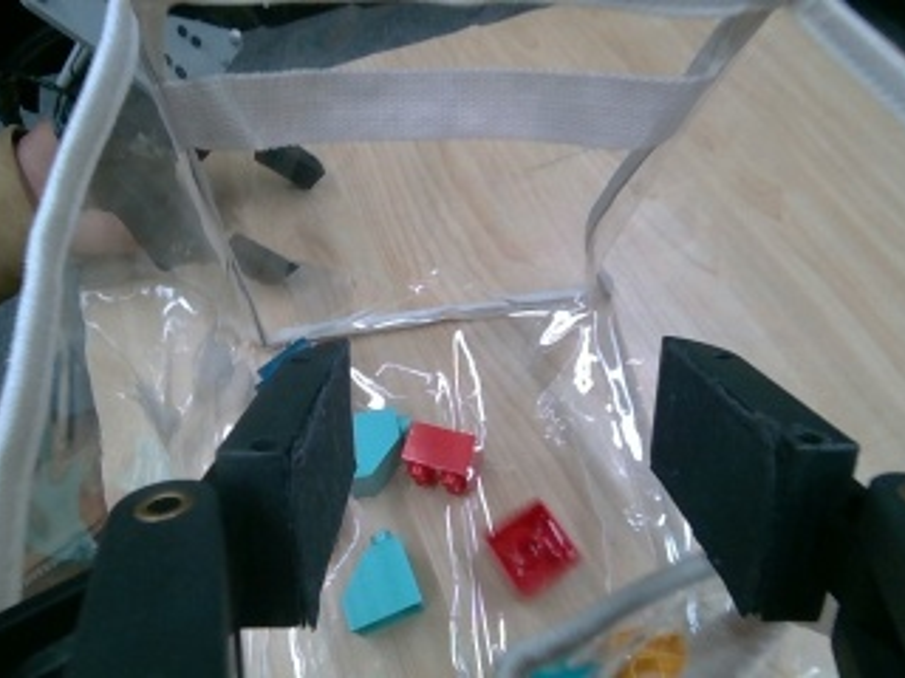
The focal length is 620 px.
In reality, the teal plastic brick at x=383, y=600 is 2.7 cm wide.
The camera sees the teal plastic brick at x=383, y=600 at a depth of 25.0 cm.
